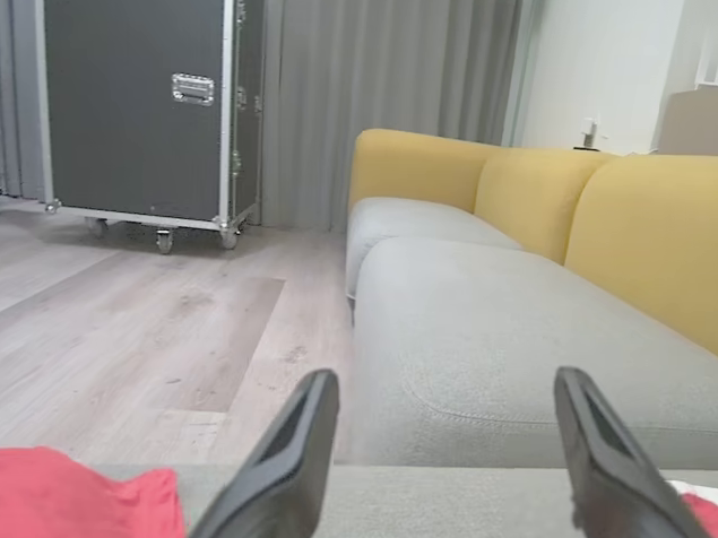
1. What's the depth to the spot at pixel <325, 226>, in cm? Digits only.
364.8
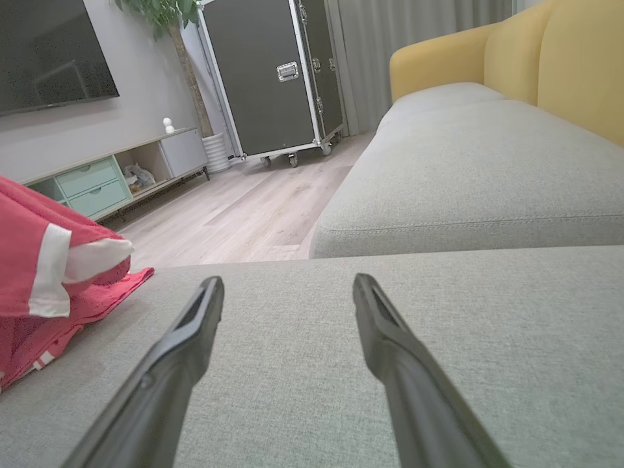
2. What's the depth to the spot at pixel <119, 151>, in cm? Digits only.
214.5
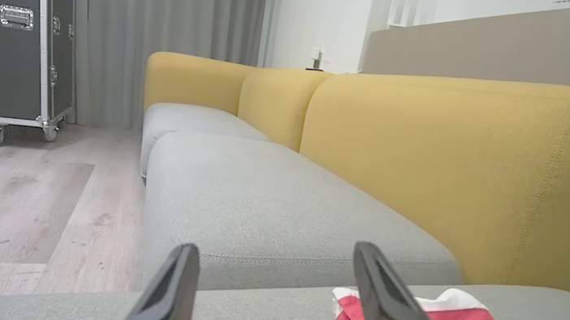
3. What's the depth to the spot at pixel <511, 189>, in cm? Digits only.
73.7
